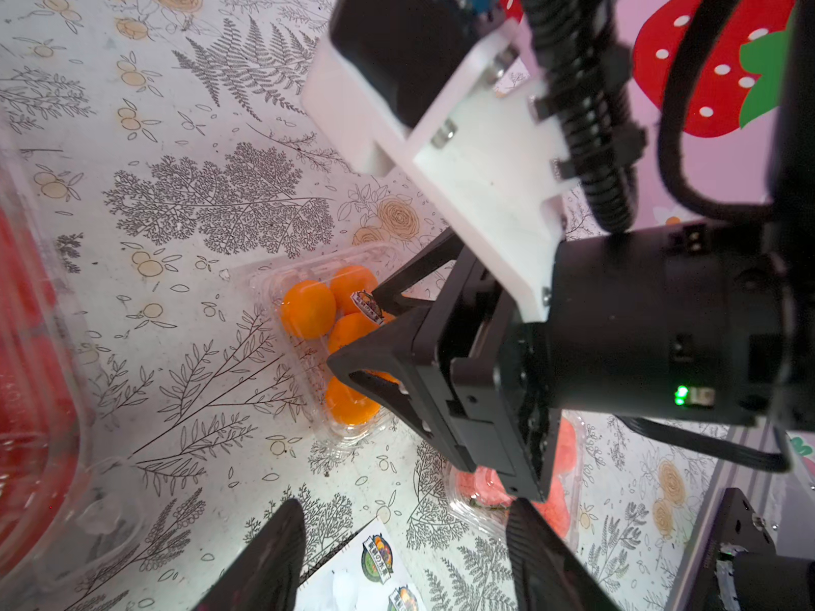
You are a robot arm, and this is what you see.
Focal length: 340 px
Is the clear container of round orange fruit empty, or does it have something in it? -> It has several pieces of orange fruit in it.
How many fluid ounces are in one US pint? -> 16 fluid ounces
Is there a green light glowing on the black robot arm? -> Yes, a small green light is glowing on the arm.
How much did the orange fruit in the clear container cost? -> The photo can't show what the fruit cost.
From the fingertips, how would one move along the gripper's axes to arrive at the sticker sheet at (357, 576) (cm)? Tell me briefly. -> It's 2.8 cm left, 10.7 cm down and 4.0 cm forward.
